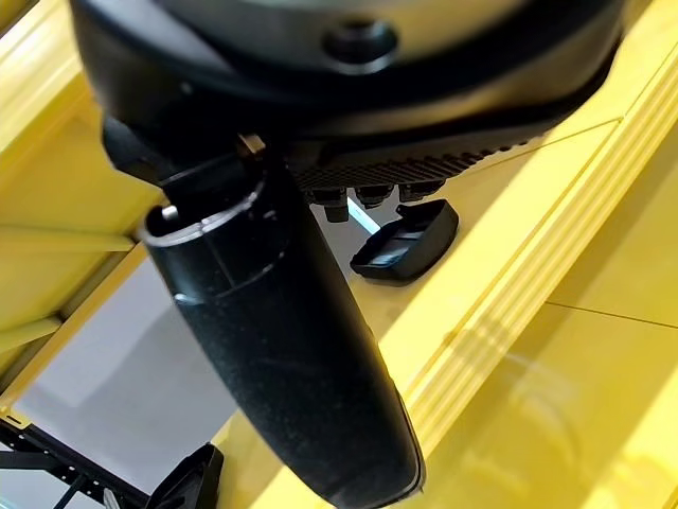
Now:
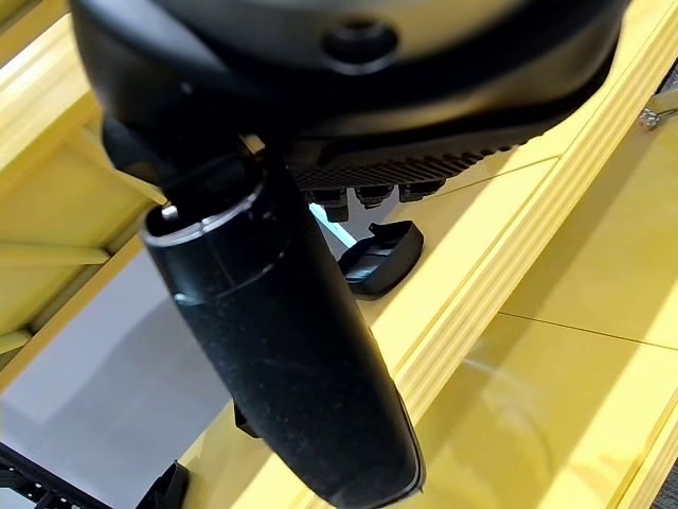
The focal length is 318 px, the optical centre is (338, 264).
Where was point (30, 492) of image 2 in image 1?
[63, 474]
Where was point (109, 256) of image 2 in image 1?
[134, 243]
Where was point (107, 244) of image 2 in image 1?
[132, 231]
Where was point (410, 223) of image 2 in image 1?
[443, 202]
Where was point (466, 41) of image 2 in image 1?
on the gripper
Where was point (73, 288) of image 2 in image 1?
[100, 276]
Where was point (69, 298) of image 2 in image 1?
[96, 285]
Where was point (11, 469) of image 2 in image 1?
[45, 452]
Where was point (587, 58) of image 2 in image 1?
on the gripper
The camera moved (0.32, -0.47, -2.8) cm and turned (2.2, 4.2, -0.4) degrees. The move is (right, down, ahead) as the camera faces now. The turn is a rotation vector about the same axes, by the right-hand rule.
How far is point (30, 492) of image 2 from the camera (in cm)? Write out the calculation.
Same point in image 1: (63, 474)
Lens distortion: too large to triangulate
Depth by eye ≈ 54.1 cm
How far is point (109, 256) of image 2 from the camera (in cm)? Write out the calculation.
Same point in image 1: (134, 243)
Lens distortion: small
Corrected for the turn = (134, 243) rotated by (-2.2, -4.2, 0.4) degrees = (100, 253)
Shift in x = 100 − 109 = -9 px, too small to triangulate
Depth by eye ≈ 56.5 cm
